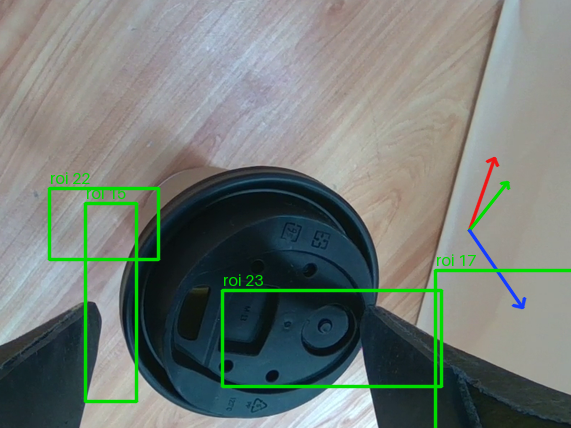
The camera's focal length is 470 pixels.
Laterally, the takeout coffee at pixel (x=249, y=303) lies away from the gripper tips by 6 millimeters to the right.
